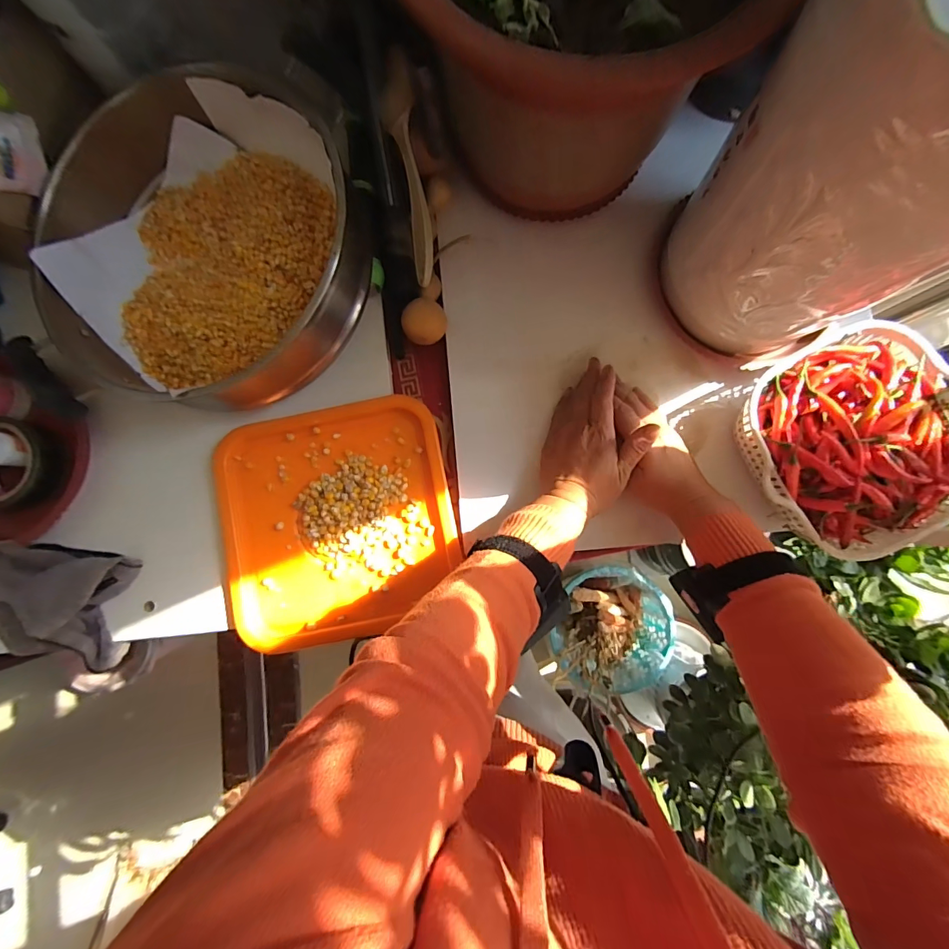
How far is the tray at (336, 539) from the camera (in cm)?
45.3
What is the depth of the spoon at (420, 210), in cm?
44.2
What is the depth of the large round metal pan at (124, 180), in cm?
42.1
